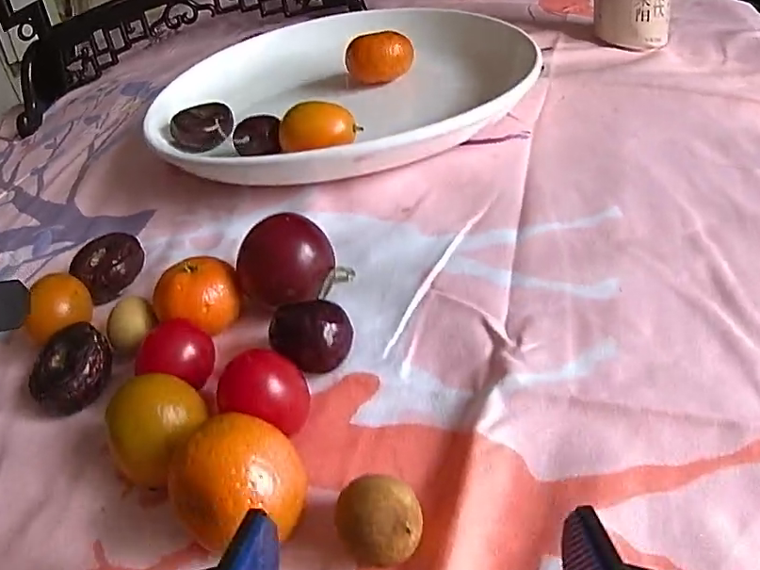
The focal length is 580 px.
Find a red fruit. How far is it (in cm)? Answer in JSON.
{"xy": [262, 383], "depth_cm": 17.6}
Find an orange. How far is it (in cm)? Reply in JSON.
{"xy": [235, 464], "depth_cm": 14.7}
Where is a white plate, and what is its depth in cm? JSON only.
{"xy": [477, 65], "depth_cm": 35.9}
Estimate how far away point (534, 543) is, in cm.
15.7
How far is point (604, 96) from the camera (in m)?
0.330
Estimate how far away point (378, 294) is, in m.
0.233
